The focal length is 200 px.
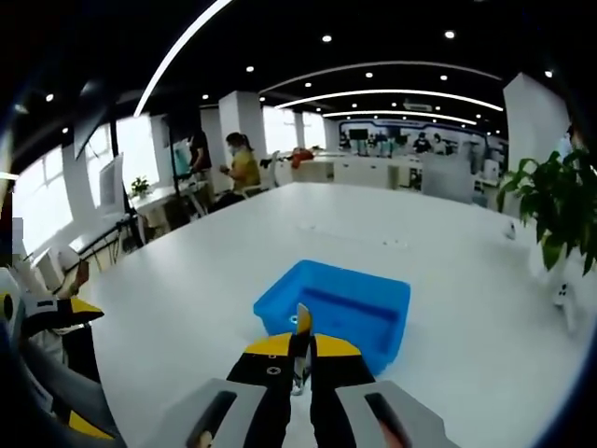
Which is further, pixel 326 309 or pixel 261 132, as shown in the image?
pixel 261 132

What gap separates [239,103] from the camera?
10.628 feet

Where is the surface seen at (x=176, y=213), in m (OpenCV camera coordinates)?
(-1.578, -0.319, 2.143)

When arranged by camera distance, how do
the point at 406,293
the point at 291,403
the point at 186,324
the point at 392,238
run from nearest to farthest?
1. the point at 291,403
2. the point at 406,293
3. the point at 186,324
4. the point at 392,238

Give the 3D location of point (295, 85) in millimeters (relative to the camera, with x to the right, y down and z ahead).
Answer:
(-144, -3550, 3594)

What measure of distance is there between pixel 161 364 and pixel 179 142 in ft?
5.877

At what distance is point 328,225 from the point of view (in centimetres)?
55.0

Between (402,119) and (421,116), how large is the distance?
562 mm

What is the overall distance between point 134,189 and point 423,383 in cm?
349.8

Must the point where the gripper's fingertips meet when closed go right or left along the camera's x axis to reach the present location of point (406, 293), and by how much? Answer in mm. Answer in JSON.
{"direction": "right", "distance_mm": 130}

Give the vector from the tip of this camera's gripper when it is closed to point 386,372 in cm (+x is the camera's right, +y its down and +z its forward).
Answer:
(9.2, 9.0, 4.5)

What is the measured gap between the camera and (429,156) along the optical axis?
1.187 m

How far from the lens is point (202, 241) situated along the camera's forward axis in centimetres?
52.8

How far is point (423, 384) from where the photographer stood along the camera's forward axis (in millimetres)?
144

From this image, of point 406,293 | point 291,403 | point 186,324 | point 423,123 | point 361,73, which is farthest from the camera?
point 423,123

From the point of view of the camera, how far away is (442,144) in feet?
12.296

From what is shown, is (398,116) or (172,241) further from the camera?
(398,116)

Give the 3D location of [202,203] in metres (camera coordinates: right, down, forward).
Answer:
(-1.201, -0.432, 2.180)

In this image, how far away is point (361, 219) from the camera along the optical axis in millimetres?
569

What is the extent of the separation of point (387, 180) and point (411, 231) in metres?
2.206

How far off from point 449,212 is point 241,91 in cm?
431.5

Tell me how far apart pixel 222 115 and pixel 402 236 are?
14.970ft

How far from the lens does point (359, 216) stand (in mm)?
599

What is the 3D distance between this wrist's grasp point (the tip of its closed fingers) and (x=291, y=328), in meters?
0.084

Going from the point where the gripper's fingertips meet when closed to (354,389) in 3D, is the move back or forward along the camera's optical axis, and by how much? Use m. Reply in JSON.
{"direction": "back", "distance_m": 0.072}

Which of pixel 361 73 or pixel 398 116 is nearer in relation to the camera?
pixel 361 73

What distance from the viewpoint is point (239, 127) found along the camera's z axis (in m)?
3.469
